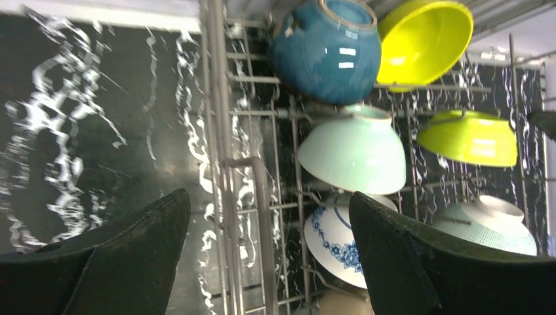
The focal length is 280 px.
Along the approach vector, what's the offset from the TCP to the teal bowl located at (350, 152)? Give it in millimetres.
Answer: Around 97 millimetres.
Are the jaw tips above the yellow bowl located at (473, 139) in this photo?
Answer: No.
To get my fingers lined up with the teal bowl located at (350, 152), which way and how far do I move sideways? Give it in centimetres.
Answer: Right: 7.7 centimetres.
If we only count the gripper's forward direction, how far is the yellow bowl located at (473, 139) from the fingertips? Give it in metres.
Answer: Around 0.148 metres.
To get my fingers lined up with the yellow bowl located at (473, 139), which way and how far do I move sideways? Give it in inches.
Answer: Right: 9.4 inches.
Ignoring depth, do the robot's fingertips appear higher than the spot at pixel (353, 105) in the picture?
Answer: No.
